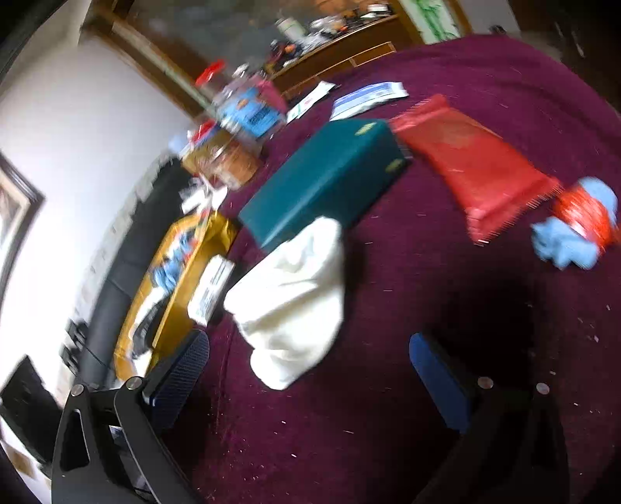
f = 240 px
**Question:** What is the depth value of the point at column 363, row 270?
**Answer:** 171 mm.

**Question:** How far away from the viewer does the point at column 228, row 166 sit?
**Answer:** 375 mm.

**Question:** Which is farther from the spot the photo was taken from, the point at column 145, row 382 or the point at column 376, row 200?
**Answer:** The point at column 376, row 200.

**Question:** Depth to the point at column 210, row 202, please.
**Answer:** 496 mm.

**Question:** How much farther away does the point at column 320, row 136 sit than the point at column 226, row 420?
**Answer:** 44 mm.

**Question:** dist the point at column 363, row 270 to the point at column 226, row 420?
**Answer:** 175 mm.

